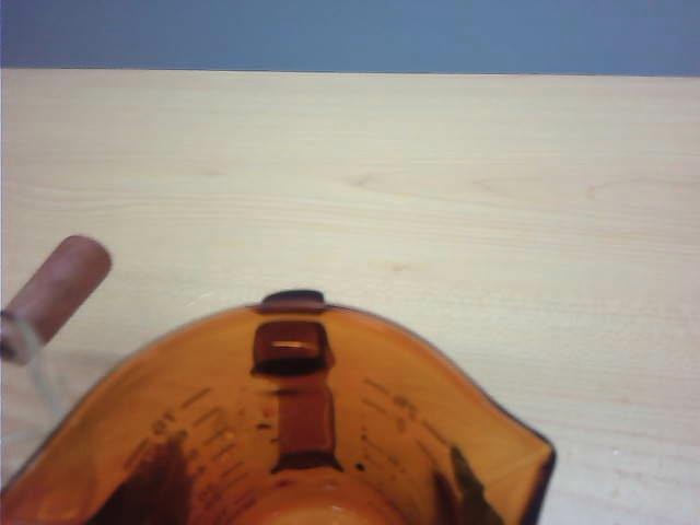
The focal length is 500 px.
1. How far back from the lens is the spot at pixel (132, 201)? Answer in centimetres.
28.3 cm
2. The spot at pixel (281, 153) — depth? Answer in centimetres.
32.6 cm
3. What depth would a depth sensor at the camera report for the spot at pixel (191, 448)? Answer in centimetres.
7.9 cm
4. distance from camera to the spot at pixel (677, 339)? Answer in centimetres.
18.7 cm
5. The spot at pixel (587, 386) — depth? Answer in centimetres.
17.2 cm
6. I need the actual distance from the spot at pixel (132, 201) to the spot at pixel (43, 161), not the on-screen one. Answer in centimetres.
9.8 cm
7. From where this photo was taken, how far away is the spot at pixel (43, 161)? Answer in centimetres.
33.0 cm
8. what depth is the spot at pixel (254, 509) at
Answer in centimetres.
9.8 cm
